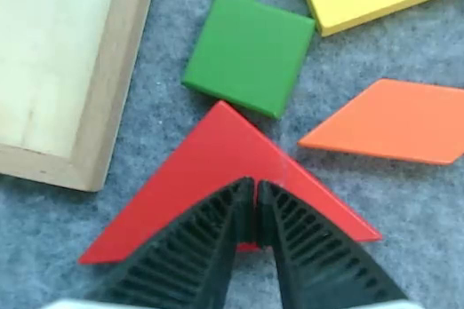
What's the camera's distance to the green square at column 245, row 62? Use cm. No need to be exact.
The camera is separated from the green square at column 245, row 62 by 13 centimetres.
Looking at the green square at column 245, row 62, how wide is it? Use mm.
For the green square at column 245, row 62, the width is 35 millimetres.
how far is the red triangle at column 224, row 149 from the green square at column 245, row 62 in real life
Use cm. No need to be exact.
A straight line from the green square at column 245, row 62 to the red triangle at column 224, row 149 would be 3 centimetres long.
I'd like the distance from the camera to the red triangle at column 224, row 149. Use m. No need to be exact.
Measured from the camera, the red triangle at column 224, row 149 is 0.13 metres away.
